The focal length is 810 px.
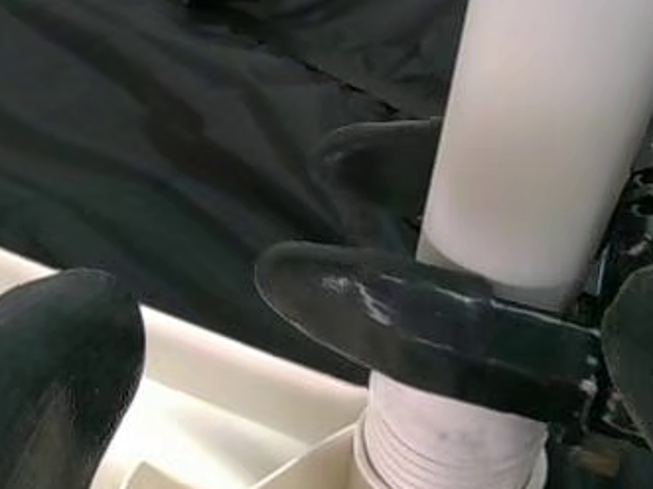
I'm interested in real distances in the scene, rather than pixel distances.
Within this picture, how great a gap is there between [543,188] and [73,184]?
28.7 cm

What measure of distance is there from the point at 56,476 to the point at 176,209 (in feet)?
1.046

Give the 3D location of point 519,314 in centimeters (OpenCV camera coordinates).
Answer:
(3.8, 1.4, 16.0)

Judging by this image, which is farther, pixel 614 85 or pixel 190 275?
pixel 190 275

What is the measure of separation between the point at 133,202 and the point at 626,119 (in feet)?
0.915

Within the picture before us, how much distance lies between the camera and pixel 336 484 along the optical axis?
0.252 metres

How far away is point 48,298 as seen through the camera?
84 millimetres

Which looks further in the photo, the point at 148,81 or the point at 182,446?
the point at 148,81

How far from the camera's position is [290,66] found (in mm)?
497

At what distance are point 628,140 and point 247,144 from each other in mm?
298

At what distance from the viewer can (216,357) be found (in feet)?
0.927

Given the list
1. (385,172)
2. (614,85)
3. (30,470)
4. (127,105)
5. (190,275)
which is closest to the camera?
(30,470)

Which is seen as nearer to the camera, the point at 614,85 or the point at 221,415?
the point at 614,85

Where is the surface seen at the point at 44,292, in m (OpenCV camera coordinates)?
(-0.030, 0.005, 0.085)

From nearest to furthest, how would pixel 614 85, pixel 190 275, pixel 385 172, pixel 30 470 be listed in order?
pixel 30 470 < pixel 614 85 < pixel 385 172 < pixel 190 275

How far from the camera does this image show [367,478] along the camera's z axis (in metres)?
0.233

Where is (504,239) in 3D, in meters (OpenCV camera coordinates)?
(0.036, -0.001, 0.165)

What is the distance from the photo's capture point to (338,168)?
0.760ft

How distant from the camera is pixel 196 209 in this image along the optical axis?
15.24 inches

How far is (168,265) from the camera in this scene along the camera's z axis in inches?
13.80

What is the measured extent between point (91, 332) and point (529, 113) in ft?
0.320

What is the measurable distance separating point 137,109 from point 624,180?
1.122ft

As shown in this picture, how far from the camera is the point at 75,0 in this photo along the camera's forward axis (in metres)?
0.527
